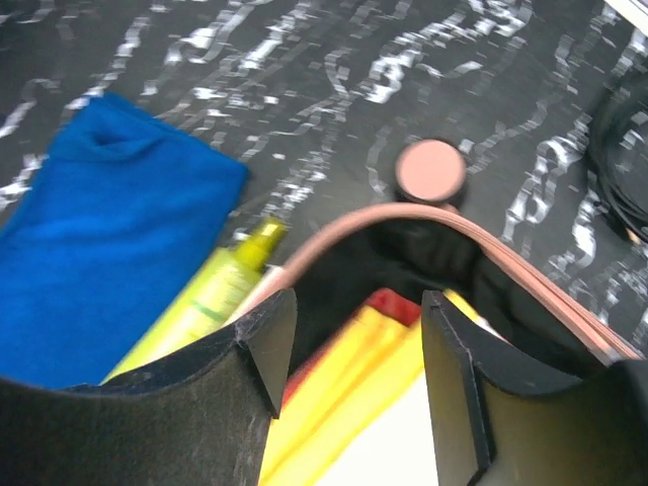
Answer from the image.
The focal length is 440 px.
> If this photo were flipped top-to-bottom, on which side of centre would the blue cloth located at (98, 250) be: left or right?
left
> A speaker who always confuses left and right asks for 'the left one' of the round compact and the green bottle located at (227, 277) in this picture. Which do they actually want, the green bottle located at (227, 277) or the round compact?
the round compact
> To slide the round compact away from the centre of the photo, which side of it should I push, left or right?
left
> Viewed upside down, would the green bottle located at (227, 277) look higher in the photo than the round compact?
yes
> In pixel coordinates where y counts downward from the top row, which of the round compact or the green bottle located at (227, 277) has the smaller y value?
the round compact
